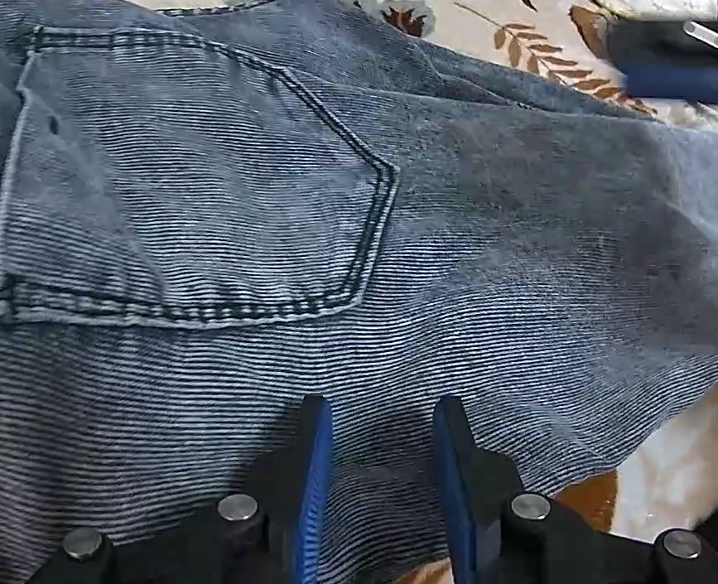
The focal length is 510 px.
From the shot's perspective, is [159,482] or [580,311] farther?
[580,311]

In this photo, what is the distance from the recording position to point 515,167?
196 millimetres

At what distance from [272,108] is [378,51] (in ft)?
0.27

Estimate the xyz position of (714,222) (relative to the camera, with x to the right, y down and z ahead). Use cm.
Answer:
(20.6, -4.0, 24.2)

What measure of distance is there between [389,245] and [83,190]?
90 millimetres

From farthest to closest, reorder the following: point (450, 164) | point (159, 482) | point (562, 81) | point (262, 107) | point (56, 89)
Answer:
point (562, 81) → point (450, 164) → point (262, 107) → point (56, 89) → point (159, 482)

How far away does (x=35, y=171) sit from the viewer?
0.333 feet

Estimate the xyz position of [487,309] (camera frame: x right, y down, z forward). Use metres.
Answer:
(0.040, 0.005, 0.154)

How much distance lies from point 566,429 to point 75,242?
13.8 centimetres

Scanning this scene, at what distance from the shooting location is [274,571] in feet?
0.23

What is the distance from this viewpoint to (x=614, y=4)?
1.671 feet

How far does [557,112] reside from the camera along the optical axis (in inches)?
9.90

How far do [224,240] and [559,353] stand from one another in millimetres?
107

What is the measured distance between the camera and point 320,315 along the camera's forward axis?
133 millimetres

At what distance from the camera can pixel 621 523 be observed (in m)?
0.16

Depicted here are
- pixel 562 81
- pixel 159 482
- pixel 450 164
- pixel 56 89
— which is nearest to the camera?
pixel 159 482

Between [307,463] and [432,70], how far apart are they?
0.654ft

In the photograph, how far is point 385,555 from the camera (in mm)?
109

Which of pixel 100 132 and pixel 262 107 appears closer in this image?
pixel 100 132

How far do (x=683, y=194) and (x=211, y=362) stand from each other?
250 millimetres

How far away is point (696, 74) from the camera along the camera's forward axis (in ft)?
0.43

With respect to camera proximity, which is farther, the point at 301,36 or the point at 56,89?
the point at 301,36

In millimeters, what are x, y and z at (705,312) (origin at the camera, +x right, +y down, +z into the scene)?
(152, 10, 186)
